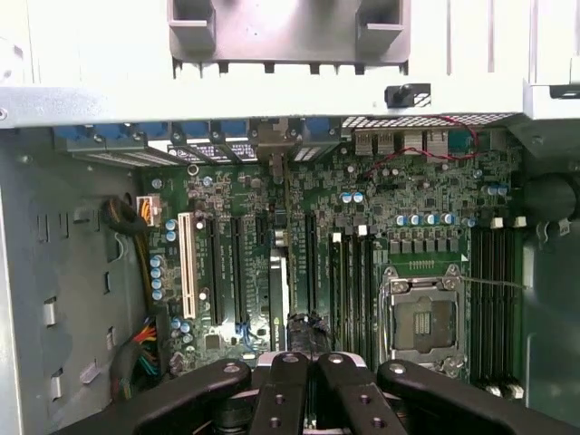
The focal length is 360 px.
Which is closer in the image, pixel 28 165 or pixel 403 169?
pixel 28 165

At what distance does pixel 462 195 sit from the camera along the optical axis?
305mm

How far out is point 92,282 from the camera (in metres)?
0.222

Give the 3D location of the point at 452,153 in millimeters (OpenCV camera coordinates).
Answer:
(138, -57, 299)

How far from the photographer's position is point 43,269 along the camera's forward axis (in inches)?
6.88

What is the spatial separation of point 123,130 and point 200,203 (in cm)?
12.2

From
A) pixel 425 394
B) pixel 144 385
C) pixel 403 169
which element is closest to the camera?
pixel 425 394

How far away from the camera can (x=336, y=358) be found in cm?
11.2

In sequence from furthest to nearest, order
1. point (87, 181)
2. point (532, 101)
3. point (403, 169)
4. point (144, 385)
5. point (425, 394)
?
point (403, 169) → point (144, 385) → point (87, 181) → point (532, 101) → point (425, 394)

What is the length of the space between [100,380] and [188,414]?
0.175 metres

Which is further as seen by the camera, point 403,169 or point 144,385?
point 403,169

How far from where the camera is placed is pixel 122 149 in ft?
0.609

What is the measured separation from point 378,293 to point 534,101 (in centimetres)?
18.7

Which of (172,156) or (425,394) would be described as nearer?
(425,394)

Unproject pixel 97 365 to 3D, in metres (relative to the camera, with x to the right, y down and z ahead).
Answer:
(-0.121, 0.091, 0.222)

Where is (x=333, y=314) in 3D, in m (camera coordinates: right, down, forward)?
(0.037, 0.079, 0.305)

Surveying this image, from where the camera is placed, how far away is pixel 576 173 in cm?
25.1

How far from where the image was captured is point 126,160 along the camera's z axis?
0.769 ft

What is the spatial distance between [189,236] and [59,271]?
4.19 inches

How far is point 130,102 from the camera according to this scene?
143mm

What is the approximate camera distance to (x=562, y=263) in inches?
10.70

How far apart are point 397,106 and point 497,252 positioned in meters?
0.220

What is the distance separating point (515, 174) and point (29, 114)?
34.1 centimetres
